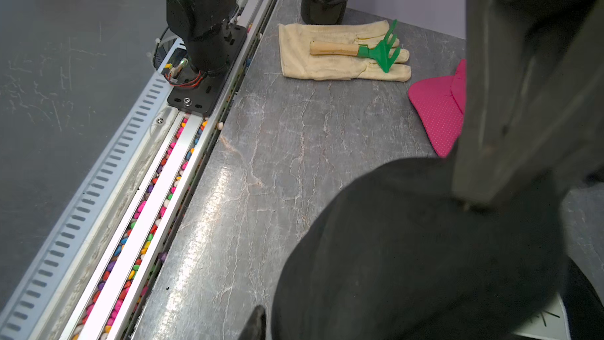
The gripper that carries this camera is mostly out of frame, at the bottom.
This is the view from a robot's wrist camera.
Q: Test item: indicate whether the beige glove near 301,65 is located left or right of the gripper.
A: Easy: right.
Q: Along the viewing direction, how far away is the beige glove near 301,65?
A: 40.2 cm from the camera.
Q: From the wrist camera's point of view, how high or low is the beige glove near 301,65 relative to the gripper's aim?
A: Just 10.2 cm up.
